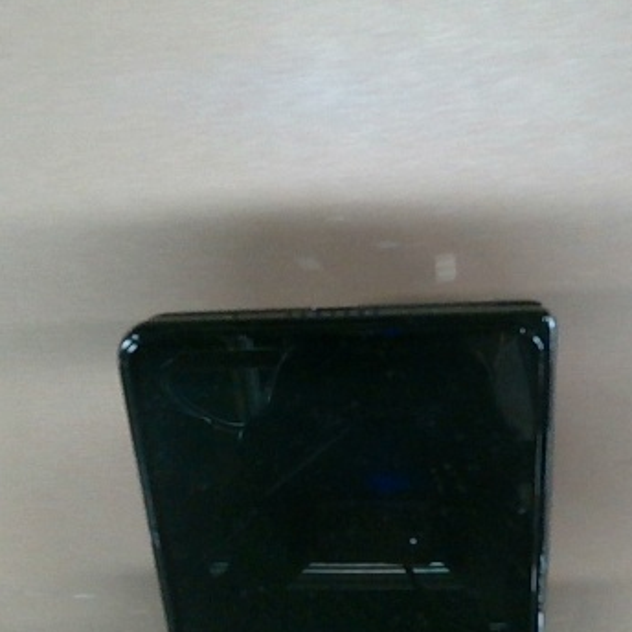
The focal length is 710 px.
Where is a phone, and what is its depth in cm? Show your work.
Position in the image: (342, 462)
Edges: (160, 579), (543, 575)
Size in pixels = sqrt((543 - 160)^2 + (579 - 575)^2) = 383 px
True size: about 6.9 cm
Distance = focal length * true size / size in pixels = 710 * 6.9 / 383 = 12.8 cm
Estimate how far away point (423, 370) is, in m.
0.12
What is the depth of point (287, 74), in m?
0.14
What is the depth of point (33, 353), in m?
0.16
